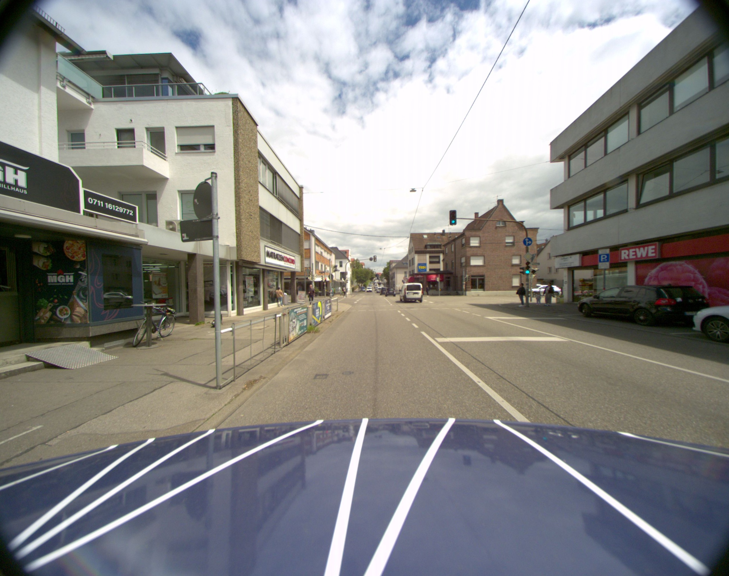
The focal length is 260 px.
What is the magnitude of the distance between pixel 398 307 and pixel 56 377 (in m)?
16.7

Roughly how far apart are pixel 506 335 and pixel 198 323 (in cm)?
1146

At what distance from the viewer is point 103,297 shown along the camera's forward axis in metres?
6.25

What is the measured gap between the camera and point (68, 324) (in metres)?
5.81

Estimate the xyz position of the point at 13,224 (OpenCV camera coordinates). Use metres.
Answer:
(-6.04, -1.13, 4.38)

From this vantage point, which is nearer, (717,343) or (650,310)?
(717,343)

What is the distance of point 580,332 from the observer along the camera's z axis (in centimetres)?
863

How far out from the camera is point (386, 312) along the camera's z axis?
16.5 m

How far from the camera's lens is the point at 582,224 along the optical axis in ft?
56.9

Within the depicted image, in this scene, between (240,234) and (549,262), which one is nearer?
(240,234)

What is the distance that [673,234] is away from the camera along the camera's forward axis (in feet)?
36.2

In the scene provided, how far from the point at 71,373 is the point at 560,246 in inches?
968

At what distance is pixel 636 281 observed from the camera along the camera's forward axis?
13452 mm

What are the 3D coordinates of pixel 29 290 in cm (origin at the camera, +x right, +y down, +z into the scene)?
(-748, -2, 570)

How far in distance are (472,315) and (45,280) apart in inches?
593

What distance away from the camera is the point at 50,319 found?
578cm

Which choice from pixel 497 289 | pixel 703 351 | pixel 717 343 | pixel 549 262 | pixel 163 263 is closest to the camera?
pixel 703 351

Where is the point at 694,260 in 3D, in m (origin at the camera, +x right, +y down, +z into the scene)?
(13.87, -1.29, 10.81)

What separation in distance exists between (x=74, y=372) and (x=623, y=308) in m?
16.4

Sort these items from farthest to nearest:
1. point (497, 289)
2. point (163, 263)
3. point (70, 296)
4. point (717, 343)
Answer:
point (497, 289)
point (163, 263)
point (717, 343)
point (70, 296)

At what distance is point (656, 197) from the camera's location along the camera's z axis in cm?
1291

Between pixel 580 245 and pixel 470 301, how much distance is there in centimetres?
1012
